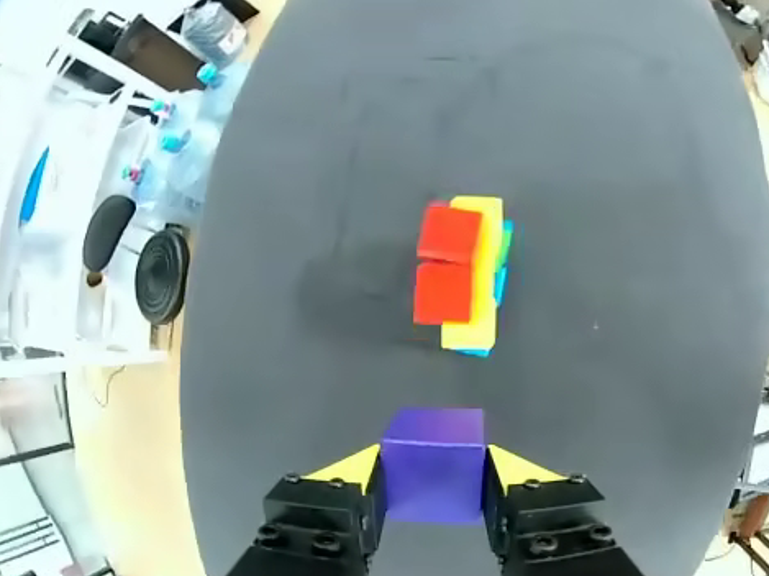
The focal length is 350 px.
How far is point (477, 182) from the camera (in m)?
0.293
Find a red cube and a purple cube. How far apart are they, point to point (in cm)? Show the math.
Red cube: pixel (443, 283), depth ≈ 17.9 cm
Purple cube: pixel (433, 452), depth ≈ 9.1 cm
Difference in the image plane ≈ 5.6 cm
Depth difference = 17.9 - 9.1 = 8.8 cm
Straight-line distance = √(difference in the image plane² + depth difference²) = √(5.6² + 8.8²) = 10.4 cm
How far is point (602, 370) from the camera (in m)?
0.271
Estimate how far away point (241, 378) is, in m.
0.334
